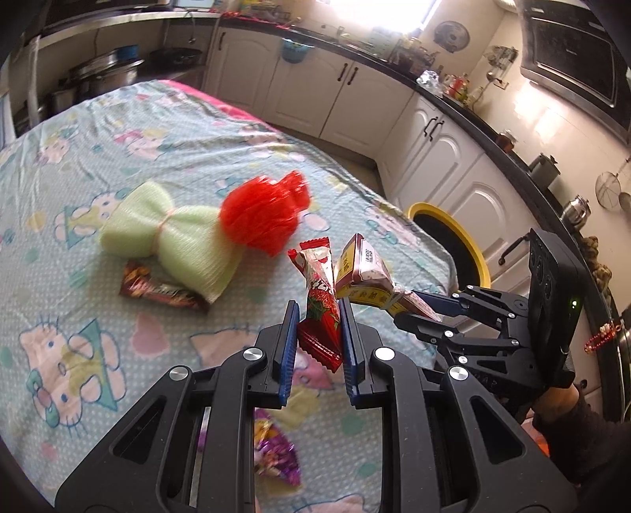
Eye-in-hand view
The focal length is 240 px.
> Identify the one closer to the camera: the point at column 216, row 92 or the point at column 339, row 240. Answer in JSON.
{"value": "point at column 339, row 240"}
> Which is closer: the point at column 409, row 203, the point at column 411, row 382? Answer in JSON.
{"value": "point at column 411, row 382"}
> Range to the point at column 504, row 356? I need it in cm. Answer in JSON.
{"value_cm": 12.2}
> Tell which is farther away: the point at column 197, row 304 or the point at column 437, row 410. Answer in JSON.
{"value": "point at column 197, row 304"}
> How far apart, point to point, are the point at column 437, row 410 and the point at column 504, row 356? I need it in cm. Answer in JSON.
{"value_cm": 11.5}
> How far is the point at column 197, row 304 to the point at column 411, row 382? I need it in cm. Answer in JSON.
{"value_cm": 16.2}
